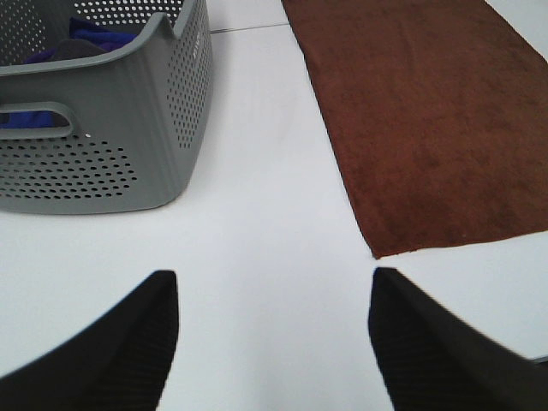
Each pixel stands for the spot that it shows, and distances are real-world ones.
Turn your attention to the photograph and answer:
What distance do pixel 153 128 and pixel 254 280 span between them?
168 millimetres

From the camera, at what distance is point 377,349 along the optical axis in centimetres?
11.4

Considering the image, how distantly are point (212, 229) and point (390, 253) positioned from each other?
0.179 metres

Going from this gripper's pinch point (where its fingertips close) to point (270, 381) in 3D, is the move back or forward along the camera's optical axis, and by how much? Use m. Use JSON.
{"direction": "forward", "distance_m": 0.220}

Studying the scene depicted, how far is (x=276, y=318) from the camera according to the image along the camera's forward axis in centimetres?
37.4

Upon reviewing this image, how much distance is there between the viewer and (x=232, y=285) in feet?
1.300

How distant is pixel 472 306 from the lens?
375mm

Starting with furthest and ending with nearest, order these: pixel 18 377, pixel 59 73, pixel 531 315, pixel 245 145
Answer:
1. pixel 245 145
2. pixel 531 315
3. pixel 59 73
4. pixel 18 377

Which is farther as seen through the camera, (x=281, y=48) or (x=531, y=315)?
(x=281, y=48)

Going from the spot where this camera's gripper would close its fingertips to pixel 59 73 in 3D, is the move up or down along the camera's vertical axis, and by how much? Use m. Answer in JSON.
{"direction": "up", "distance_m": 0.113}

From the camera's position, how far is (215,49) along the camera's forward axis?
25.81 inches

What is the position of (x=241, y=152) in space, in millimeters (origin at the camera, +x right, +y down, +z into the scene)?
(-37, -41, 509)

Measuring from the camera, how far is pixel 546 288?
1.255 feet

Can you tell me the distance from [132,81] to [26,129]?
9.9 cm

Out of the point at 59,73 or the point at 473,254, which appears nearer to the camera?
the point at 59,73

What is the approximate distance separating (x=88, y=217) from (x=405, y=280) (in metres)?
0.416

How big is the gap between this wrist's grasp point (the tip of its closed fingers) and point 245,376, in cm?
25.5

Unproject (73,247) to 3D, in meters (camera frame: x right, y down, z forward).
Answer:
(-0.202, 0.061, 0.431)

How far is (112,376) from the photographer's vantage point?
0.245 feet

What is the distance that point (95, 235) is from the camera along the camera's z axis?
1.440 ft

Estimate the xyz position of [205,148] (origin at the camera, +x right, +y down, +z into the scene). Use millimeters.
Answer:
(-81, -47, 517)

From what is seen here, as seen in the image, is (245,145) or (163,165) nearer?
(163,165)

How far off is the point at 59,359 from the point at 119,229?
389mm

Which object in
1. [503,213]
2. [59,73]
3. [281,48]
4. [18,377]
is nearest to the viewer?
[18,377]

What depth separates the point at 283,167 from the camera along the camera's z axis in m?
0.492

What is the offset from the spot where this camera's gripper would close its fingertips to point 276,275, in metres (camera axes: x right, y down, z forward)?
(0.004, 0.052, 0.280)

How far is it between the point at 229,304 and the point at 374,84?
1.196 ft
